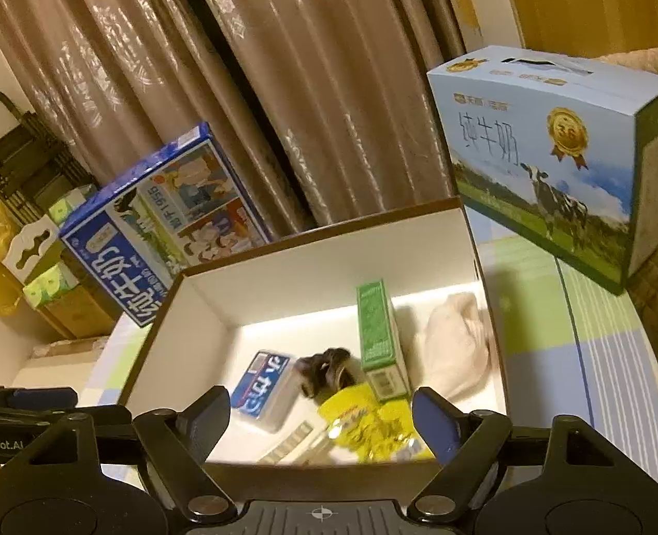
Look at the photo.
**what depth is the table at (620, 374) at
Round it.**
The depth of the table at (620, 374) is 27 cm.

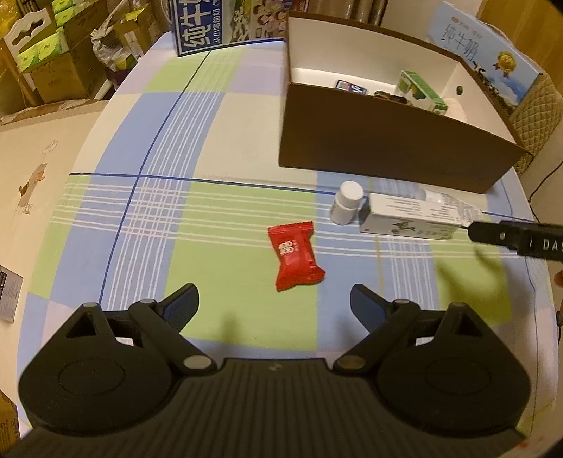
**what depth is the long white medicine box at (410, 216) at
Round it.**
The depth of the long white medicine box at (410, 216) is 26 cm.

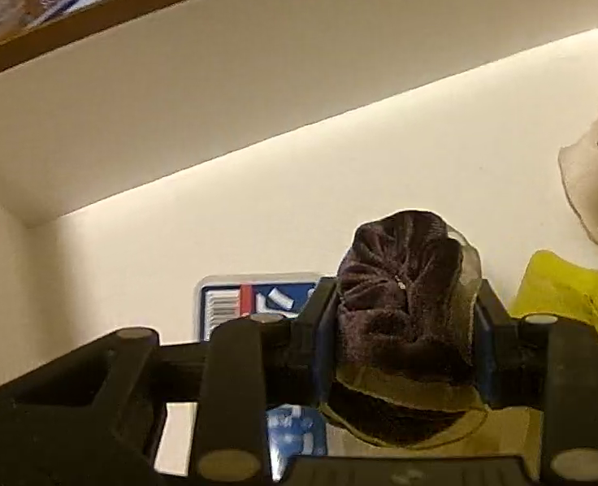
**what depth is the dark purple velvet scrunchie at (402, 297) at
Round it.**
The depth of the dark purple velvet scrunchie at (402, 297) is 14 cm.

